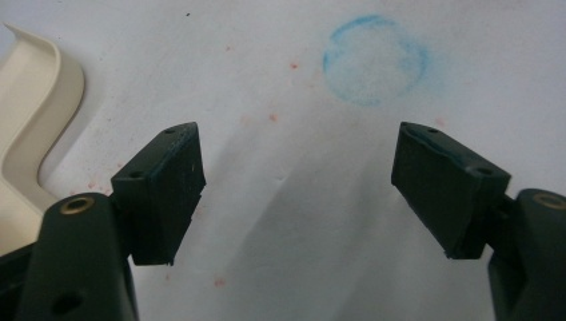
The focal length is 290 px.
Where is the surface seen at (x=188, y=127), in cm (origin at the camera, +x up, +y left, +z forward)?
(1.2, 3.3, 10.3)

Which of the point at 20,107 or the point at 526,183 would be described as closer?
the point at 526,183

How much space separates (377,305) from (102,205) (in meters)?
0.092

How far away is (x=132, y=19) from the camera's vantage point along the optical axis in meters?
0.191

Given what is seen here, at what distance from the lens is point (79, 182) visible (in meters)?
0.156

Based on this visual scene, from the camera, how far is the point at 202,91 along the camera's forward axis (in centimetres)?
15.4

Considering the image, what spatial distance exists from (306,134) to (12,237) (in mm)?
159

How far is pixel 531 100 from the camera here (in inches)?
4.32

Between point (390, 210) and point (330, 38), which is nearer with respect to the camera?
point (390, 210)

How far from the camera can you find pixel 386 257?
105 mm

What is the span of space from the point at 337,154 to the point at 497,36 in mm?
84

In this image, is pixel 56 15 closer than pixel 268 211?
No

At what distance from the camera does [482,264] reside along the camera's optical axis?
0.318 ft

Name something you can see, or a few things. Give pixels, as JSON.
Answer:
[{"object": "faint blue ring stain", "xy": [373, 60]}]

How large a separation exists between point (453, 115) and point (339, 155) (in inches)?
1.88

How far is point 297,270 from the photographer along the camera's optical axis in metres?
0.112

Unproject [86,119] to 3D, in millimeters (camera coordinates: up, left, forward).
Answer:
(24, 117, 171)

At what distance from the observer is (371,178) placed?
0.116 m
